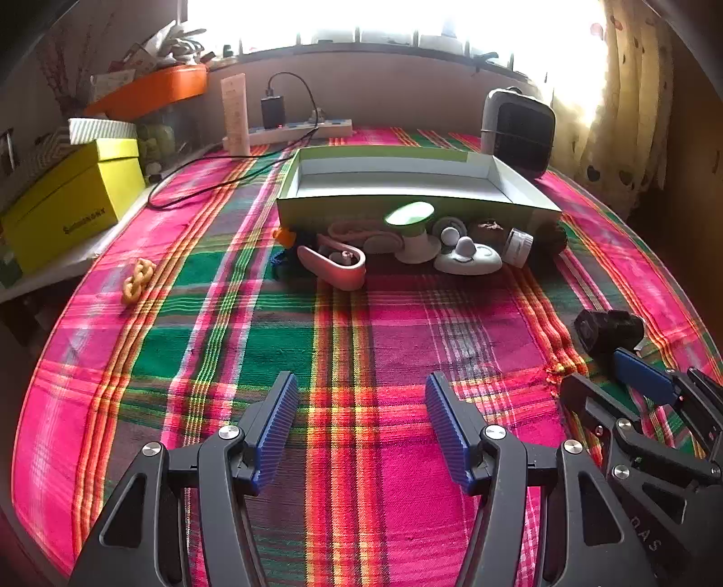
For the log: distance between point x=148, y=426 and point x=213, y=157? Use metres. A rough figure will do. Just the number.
0.48
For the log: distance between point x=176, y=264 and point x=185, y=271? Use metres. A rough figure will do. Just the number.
0.02
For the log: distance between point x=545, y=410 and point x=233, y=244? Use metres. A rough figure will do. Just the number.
0.24
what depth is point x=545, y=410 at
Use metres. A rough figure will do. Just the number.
0.11
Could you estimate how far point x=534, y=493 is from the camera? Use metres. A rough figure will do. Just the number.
0.08
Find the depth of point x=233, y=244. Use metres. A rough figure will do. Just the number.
0.20
